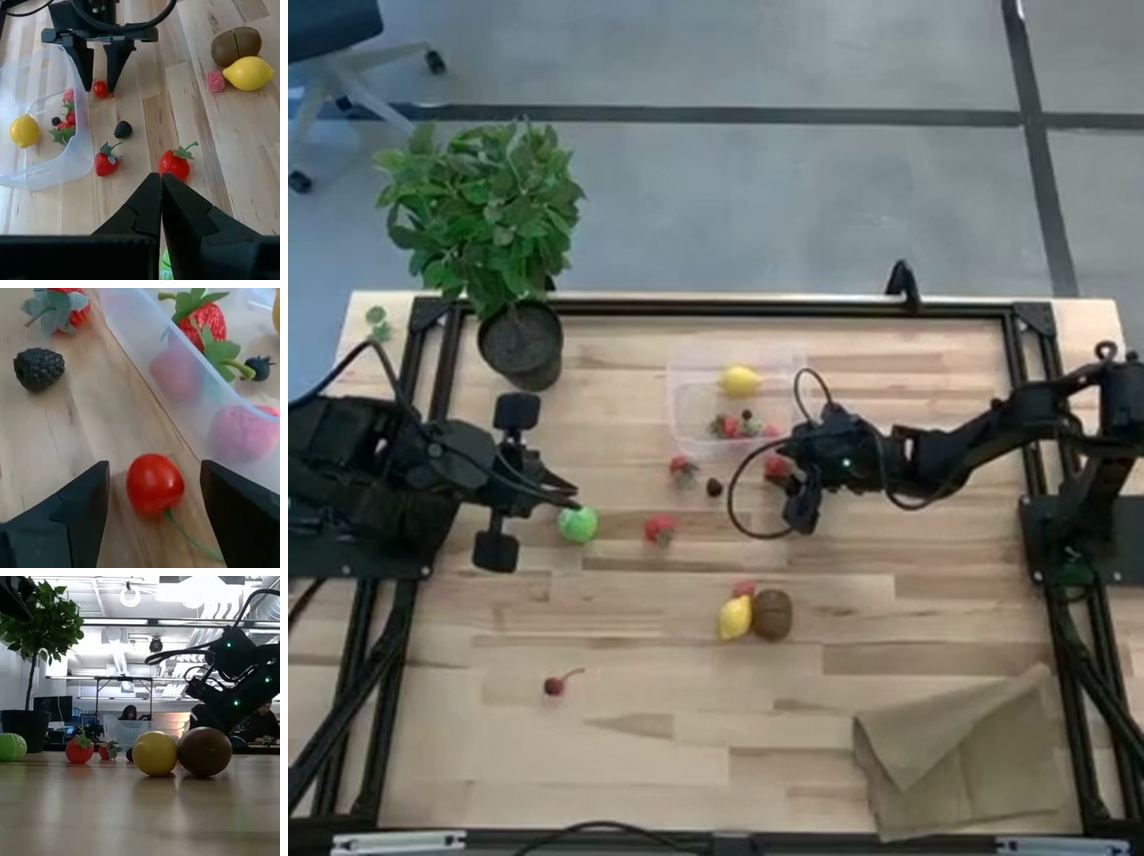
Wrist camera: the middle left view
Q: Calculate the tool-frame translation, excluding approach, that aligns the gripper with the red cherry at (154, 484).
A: 0.2 cm left, 0.1 cm down.
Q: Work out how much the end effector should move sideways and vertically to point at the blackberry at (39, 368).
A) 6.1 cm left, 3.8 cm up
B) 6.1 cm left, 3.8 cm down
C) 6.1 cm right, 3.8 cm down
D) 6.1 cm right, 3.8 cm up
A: A)
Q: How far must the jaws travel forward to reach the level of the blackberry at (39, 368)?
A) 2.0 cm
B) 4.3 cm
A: B)
